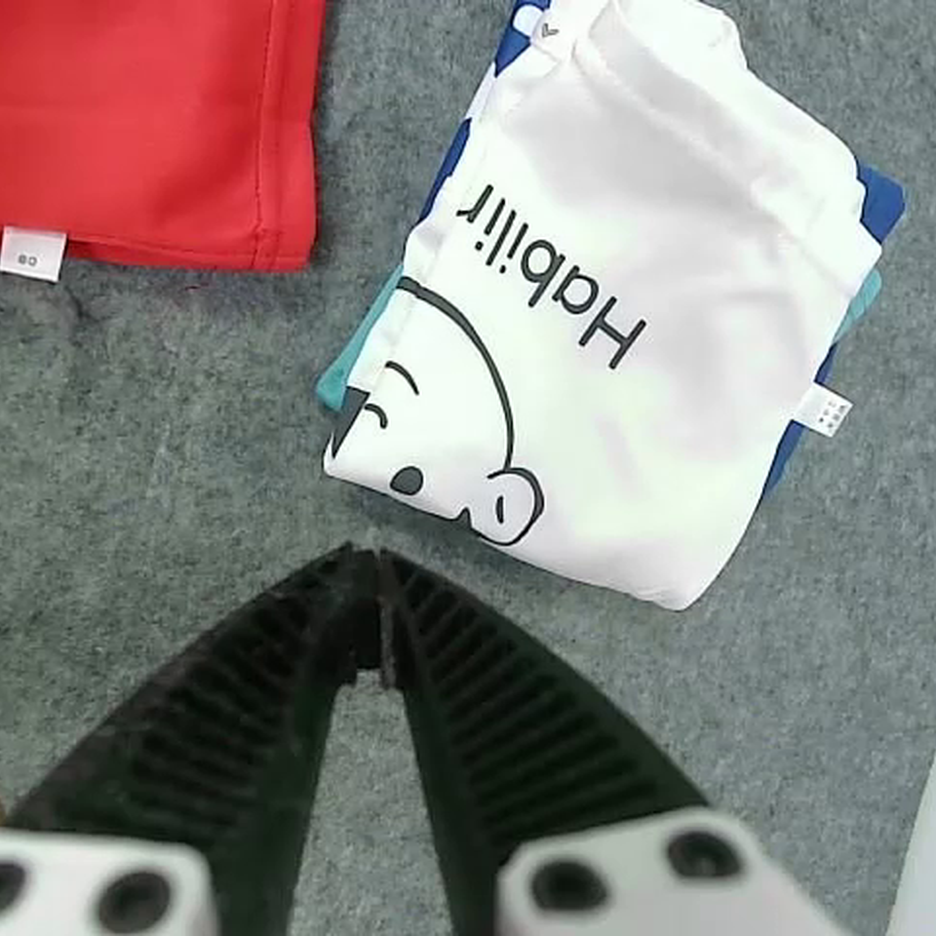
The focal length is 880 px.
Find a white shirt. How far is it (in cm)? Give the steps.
Location: (685, 176)
Edges: (503, 548), (752, 71)
Size in pixels = √((752 − 503)² + (548 − 71)²) = 538 px
True size ≈ 15.9 cm
Distance = focal length × true size ÷ size in pixels = 880 × 15.9 ÷ 538 = 26.0 cm
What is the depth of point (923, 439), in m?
0.421
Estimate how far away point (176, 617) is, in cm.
28.7
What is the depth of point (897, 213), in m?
0.345
